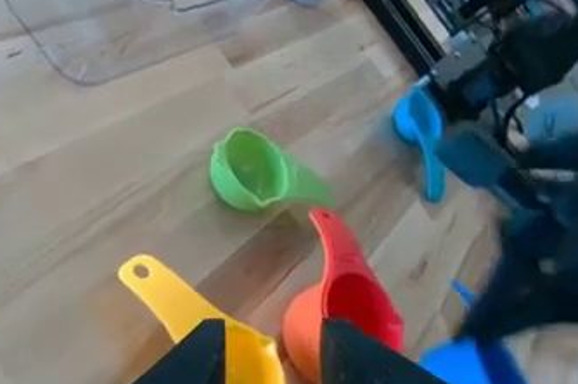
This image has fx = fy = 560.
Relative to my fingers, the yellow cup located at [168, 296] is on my left.
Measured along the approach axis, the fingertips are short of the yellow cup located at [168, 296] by 22.3 cm.
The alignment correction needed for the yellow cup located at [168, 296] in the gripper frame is 4.8 cm left and 9.2 cm down.
